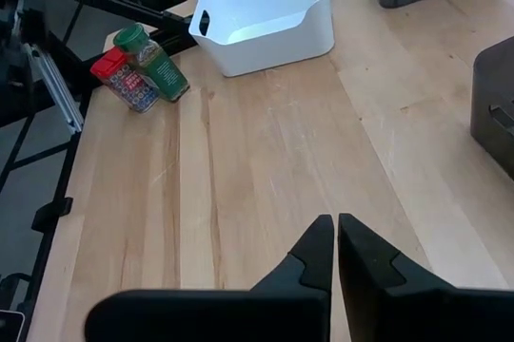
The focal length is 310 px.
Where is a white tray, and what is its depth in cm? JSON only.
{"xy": [278, 34], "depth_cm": 40.7}
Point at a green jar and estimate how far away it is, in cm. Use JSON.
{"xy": [162, 75], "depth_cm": 44.6}
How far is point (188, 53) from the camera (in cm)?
55.0
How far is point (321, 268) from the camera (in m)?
0.07
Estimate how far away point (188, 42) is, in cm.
55.3
